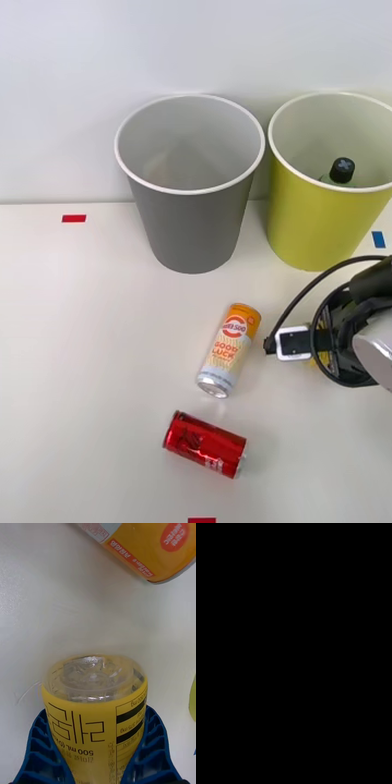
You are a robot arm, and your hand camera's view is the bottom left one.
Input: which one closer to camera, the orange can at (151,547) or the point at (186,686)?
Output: The orange can at (151,547)
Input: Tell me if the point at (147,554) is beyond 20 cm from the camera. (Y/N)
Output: N
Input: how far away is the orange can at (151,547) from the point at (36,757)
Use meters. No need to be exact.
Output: About 0.13 m
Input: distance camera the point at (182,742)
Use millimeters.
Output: About 235 mm
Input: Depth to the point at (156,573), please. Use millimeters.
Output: About 97 mm
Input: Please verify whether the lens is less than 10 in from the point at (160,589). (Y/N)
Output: Y
